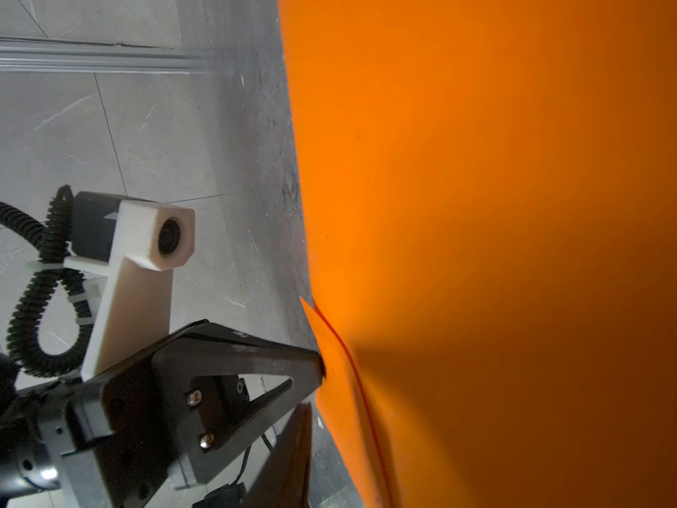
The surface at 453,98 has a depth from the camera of 4.4 centimeters.
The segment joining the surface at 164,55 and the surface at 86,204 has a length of 65.8 centimeters.
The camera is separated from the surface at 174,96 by 65.5 centimeters.
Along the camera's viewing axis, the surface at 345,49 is 6.1 centimeters out.
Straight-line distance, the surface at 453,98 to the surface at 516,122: 1.0 centimeters.
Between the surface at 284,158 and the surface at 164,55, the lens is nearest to the surface at 284,158.
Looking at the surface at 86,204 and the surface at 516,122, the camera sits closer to the surface at 516,122.
